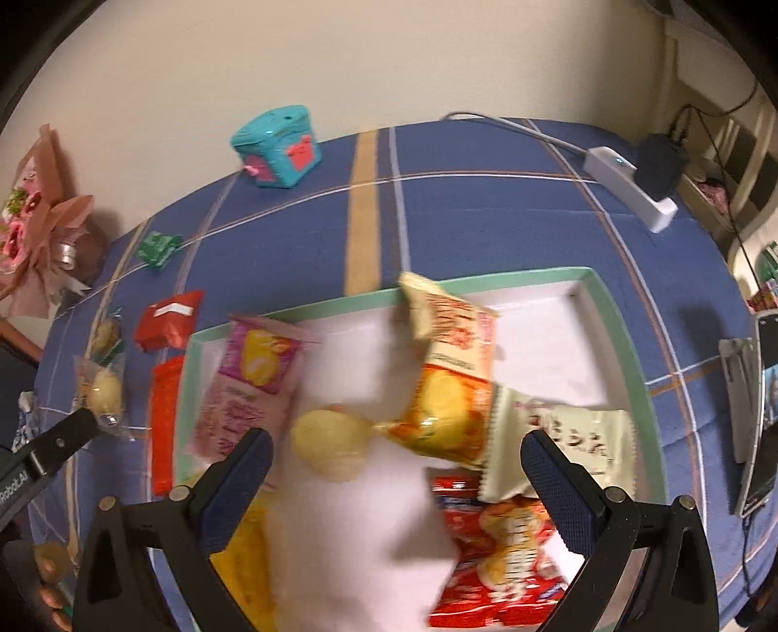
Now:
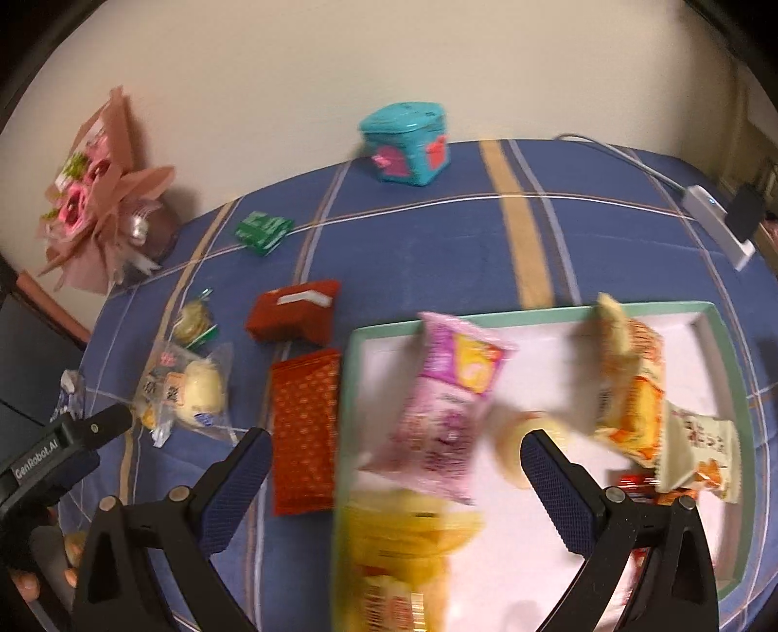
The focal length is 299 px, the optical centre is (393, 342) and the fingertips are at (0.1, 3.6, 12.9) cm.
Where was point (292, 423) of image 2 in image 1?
[161, 421]
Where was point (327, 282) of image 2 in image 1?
[193, 292]
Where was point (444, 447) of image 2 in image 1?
[232, 435]
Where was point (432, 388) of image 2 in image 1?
[221, 382]
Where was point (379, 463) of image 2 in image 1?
[195, 451]
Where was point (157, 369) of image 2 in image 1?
[77, 381]
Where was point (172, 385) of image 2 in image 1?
[84, 393]
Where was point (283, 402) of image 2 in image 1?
[156, 402]
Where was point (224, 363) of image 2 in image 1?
[120, 371]
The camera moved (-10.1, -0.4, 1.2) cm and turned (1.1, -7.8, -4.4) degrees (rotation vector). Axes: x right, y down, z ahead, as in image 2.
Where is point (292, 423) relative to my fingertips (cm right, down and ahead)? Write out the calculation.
Match in image 1: (161, 421)
Lens distortion: too large to triangulate
Depth by eye ≈ 20.3 cm
Right of the camera ≈ -7.4 cm
Down from the camera ≈ 5.9 cm
From the fingertips = (right, down, depth) - fingertips = (-7.4, 5.9, 20.3) - (0.1, 3.6, 12.9) = (-7.5, 2.3, 7.4) cm
Would the fingertips close on that exact spot? no
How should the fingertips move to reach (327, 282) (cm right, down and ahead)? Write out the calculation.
Match in image 1: (193, 292)
Lens distortion: too large to triangulate
Depth by eye ≈ 25.1 cm
Right of the camera ≈ -5.7 cm
Down from the camera ≈ -5.2 cm
From the fingertips = (right, down, depth) - fingertips = (-5.7, -5.2, 25.1) - (0.1, 3.6, 12.9) = (-5.8, -8.8, 12.2) cm
Would the fingertips close on that exact spot? no
